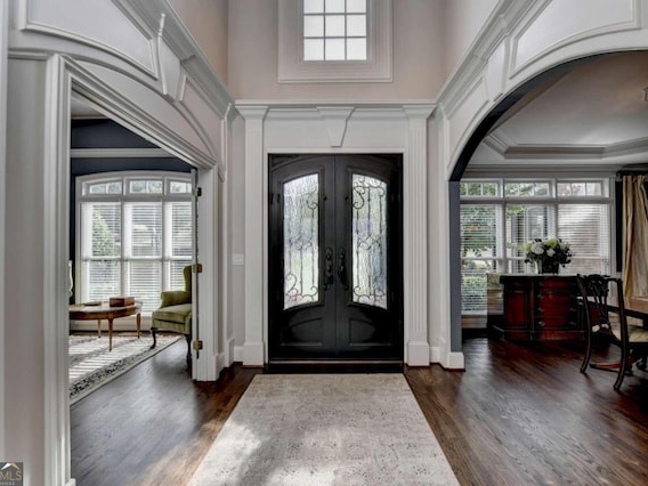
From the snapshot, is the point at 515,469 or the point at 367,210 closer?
the point at 515,469

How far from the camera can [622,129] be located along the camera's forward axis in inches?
197

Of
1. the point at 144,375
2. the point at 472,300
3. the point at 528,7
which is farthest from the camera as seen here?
the point at 472,300

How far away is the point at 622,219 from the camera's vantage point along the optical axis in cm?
616

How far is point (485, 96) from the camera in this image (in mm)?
3066

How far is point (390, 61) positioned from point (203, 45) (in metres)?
2.04

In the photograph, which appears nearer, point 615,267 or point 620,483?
point 620,483

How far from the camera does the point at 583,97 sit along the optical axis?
13.2 feet

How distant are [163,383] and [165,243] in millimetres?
3174

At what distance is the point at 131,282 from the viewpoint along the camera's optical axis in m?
6.21

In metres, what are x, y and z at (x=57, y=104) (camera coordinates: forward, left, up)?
(1.64, 1.17, 0.61)

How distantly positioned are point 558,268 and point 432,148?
9.75 feet

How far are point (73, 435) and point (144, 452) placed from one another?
0.63 metres

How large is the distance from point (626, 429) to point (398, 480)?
1.79m

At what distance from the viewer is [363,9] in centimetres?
437

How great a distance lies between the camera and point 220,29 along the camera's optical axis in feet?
13.1

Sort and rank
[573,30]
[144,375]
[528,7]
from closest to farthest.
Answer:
[573,30], [528,7], [144,375]

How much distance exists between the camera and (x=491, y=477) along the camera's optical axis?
211cm

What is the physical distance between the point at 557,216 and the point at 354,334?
4.18 m

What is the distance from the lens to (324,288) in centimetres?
427

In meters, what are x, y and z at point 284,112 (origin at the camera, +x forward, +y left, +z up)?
(4.20, 0.44, 1.45)

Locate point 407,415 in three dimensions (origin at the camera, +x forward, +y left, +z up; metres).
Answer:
(2.87, -0.63, -1.30)

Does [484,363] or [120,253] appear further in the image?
[120,253]
